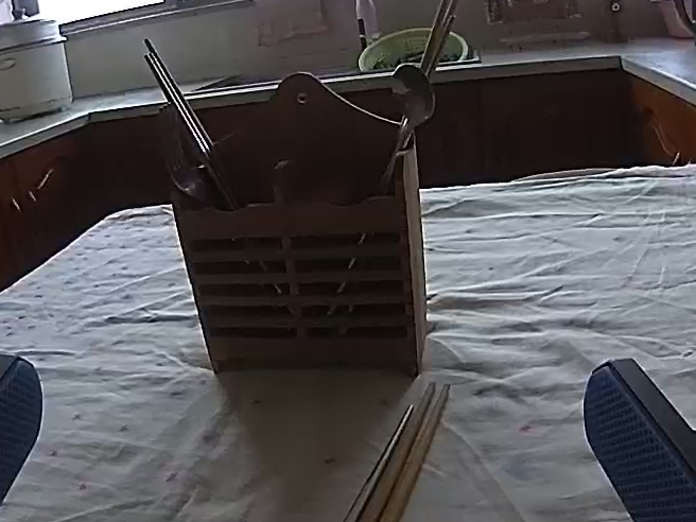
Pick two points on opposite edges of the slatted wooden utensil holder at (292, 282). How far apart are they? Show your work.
Actual size ≈ 14.7 cm
Opposite edges: (190, 279), (423, 260)
Apparent size = sqrt((423 - 190)^2 + (279 - 260)^2) = 234 px
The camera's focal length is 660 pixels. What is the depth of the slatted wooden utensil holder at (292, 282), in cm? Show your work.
Distance from the camera = focal length * actual size / apparent size = 660 * 14.7 / 234 = 41.5 cm
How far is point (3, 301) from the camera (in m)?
0.591
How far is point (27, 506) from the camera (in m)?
0.291
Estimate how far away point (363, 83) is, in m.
1.565
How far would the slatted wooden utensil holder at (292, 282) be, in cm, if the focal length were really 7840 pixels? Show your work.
Distance from the camera = focal length * actual size / apparent size = 7840 * 14.7 / 234 = 492.5 cm
